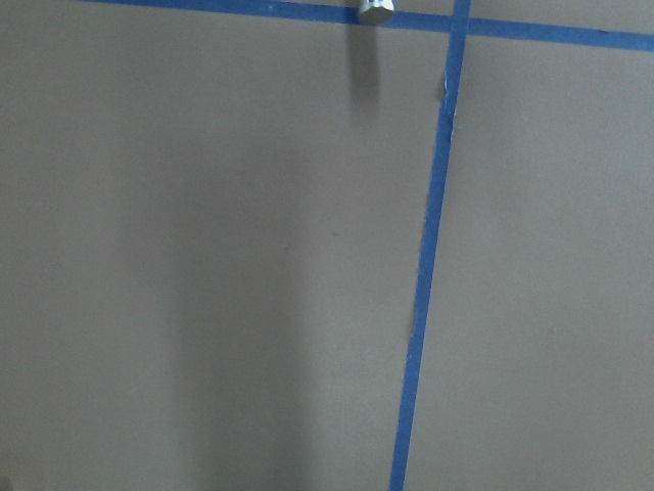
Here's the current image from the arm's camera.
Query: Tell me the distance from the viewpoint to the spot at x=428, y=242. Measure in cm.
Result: about 31.2 centimeters
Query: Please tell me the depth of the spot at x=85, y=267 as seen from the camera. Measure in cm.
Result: about 32.4 centimeters
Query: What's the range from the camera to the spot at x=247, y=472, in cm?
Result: about 33.7 centimeters
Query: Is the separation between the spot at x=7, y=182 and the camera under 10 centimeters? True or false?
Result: false
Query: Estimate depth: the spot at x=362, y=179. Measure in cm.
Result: about 30.9 centimeters
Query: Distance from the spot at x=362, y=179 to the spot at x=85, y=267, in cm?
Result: about 19.8 centimeters
